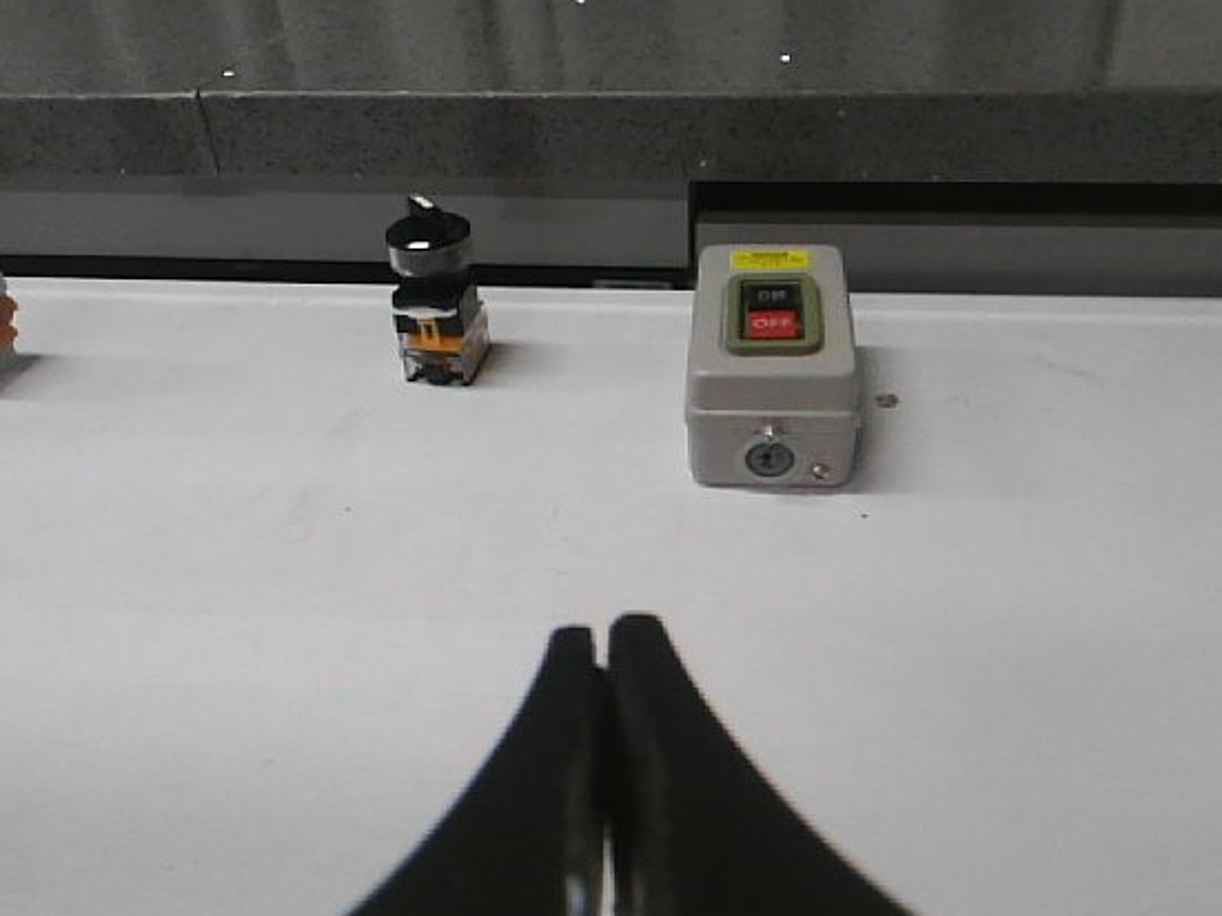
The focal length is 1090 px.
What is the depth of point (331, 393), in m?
0.460
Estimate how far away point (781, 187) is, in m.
0.500
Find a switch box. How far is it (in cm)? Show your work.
Location: (772, 371)
Edge pixels: (688, 365), (857, 365)
Span in the image = 857 - 688 = 169 px
Physical span ≈ 5.6 cm
Depth = focal length * physical span / span in the image = 1090 * 5.6 / 169 = 36.1 cm
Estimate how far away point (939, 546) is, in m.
0.359
